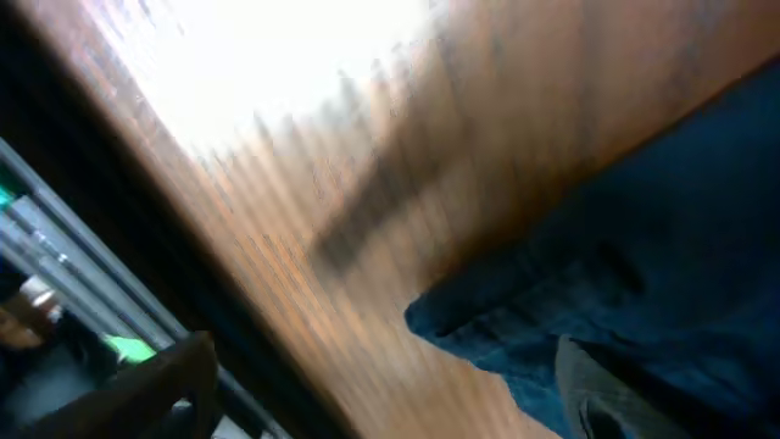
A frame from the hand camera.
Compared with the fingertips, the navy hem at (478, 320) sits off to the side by 2.3 cm right.
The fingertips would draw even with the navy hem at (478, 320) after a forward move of 0.6 cm.
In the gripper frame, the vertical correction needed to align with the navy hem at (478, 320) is 0.8 cm up.
